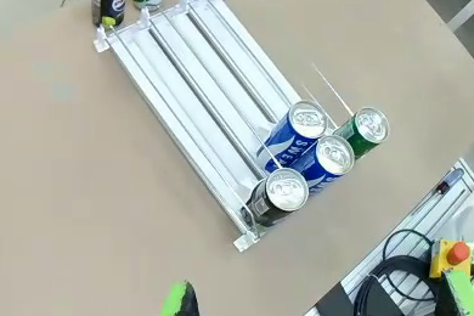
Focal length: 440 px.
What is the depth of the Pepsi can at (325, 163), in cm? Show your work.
Physical size ~ 4.8 cm
Endpoints: (313, 145), (336, 178)
Apparent size = sqrt((336 - 313)**2 + (178 - 145)**2) = 40 px
Distance = focal length * physical size / apparent size = 440 * 4.8 / 40 = 52.8 cm
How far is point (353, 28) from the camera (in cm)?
81.9
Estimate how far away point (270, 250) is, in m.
0.607
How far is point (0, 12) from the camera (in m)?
1.414
